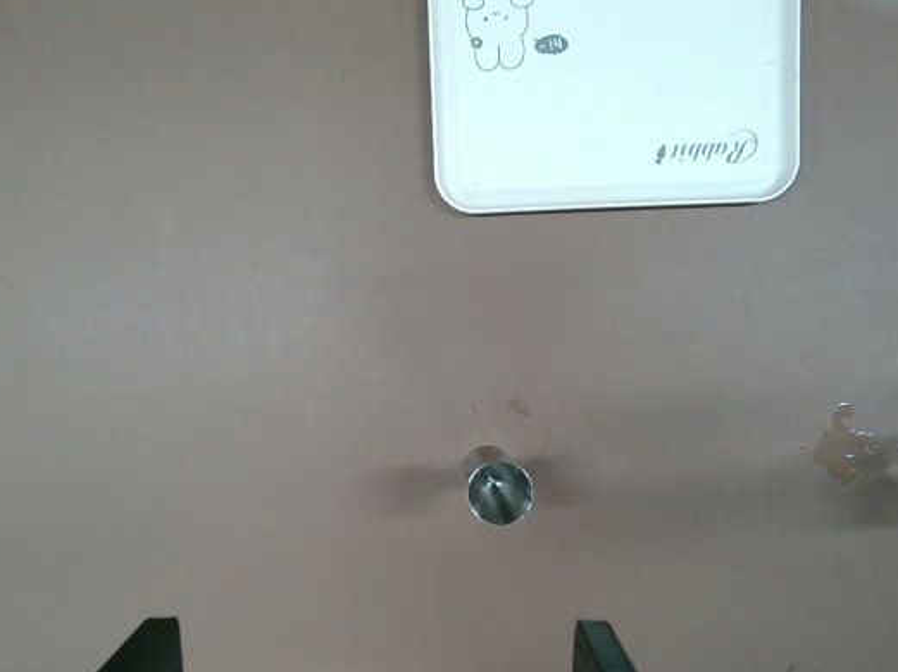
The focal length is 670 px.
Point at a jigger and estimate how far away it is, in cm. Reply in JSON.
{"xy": [495, 491], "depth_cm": 48.3}
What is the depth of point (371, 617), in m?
0.608
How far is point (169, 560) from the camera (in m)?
0.607
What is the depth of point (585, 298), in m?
0.581
